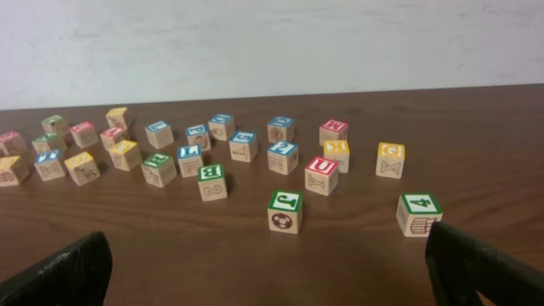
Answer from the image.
**Looking from the camera, where would a wedge on the block at (419,211) stop it from drifting sideways into the cube at (211,176), right or left?**
left

**To push the cube at (211,176) toward the block at (419,211), should I put my hand on the right or left side of the cube at (211,176), as seen from the camera?**
left

